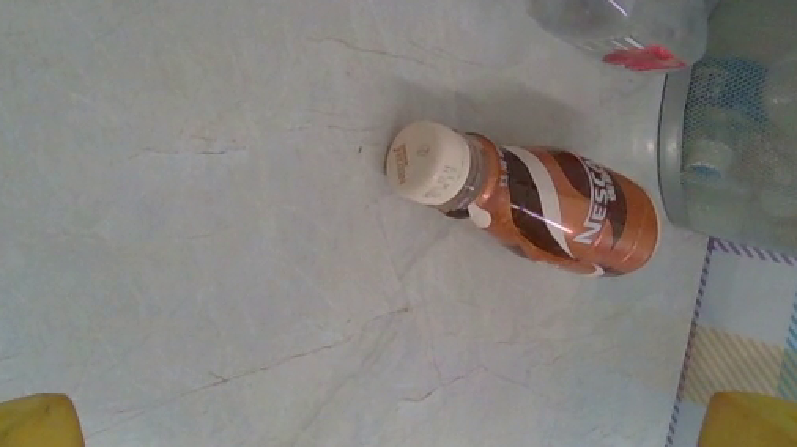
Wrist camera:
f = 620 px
**Question:** Can I get the width of the white cap seen at (427,156) (meters)?
**Answer:** 0.033 m

**Question:** Give the depth of the white cap seen at (427,156) relative to the camera. [meters]
**Answer:** 0.239 m

**Question:** Tell me the distance from the viewpoint to the brown bottle. [meters]
**Answer:** 0.276 m

**Question:** teleop here, will the brown bottle fit between the pads at 0.026 m open? Return a boolean.
**Answer:** False

**Question:** If I drew a straight line from the brown bottle seen at (570,214) to the white cap seen at (427,156), how long would it be (meters)?
**Answer:** 0.080 m

